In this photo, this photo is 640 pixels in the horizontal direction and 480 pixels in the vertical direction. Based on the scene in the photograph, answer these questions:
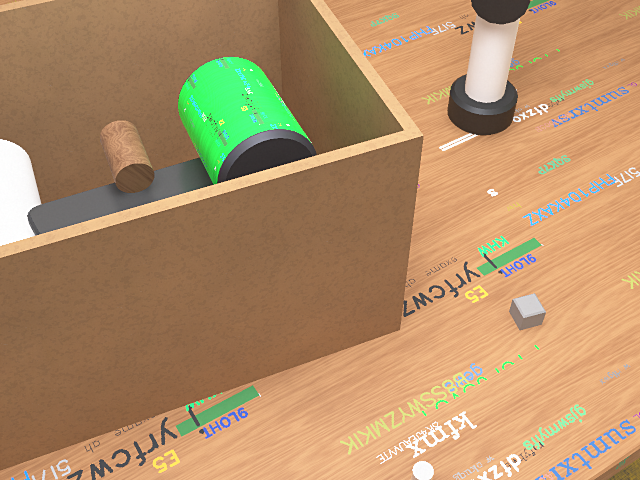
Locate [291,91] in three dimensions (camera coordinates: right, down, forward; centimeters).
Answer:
(-2.6, -13.8, 77.0)

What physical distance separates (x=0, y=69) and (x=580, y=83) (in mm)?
606

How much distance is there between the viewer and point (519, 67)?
37.18 inches

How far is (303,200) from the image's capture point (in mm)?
540

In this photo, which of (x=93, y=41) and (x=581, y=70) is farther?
(x=581, y=70)

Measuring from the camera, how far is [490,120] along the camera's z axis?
2.783 ft

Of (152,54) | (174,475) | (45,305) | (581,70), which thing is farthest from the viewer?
(581,70)

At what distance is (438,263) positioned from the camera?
0.754 meters

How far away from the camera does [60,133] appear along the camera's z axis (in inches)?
28.94

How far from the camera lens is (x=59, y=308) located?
0.522 m

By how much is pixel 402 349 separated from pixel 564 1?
0.567 metres

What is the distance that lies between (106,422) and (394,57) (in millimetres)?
539

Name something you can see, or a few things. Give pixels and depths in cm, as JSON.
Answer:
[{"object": "block", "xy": [527, 311], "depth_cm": 69.3}, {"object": "cylinder", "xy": [126, 156], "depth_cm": 59.2}]

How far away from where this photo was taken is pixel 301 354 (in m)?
0.672

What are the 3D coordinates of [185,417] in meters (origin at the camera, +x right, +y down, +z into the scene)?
(-0.106, 0.140, 0.652)

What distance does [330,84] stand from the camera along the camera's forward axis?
65.8 cm

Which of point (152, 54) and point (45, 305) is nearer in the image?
point (45, 305)

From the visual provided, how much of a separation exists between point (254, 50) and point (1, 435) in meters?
0.389
